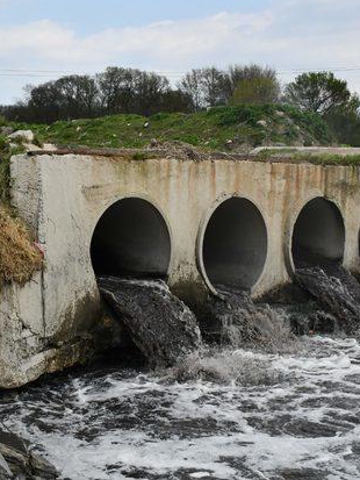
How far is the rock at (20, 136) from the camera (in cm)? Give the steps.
Opposite edges: (9, 135), (34, 139)
True size ≈ 35.0 cm
Size in pixels = √((34 - 9)² + (139 - 135)²) = 25 px
Focal length ≈ 710 px
Depth = focal length × true size / size in pixels = 710 × 35.0 / 25 = 994.0 cm
